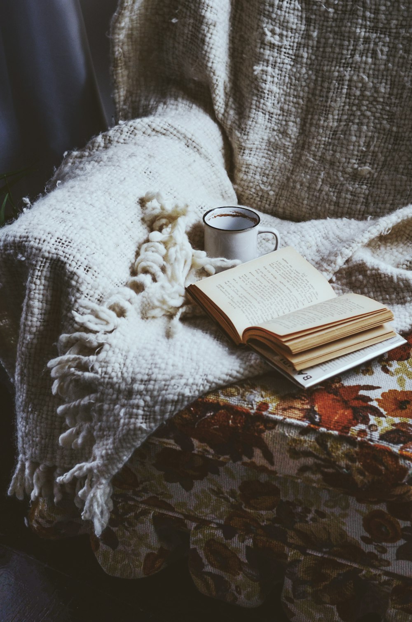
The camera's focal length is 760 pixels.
Of point <278, 464> and the dark rim of mug @ <231, 208>, the one with the larger depth is the dark rim of mug @ <231, 208>.
Taking depth into account, the dark rim of mug @ <231, 208> and the open book @ <292, 312> are 7.9 inches apart.
From the lens, the open book is about 37.9 inches away.
The distance from the camera to the white enamel mug @ <234, 232> is 39.9 inches.
The Euclidean distance from point <323, 4> to point <278, 464> measures 26.6 inches.
A straight line from the white enamel mug @ <234, 232> to point <139, 370> would be 9.6 inches long.
The camera sees point <139, 370> at a depth of 35.0 inches.
From the viewpoint of this photo, point <323, 4> is 43.6 inches away.
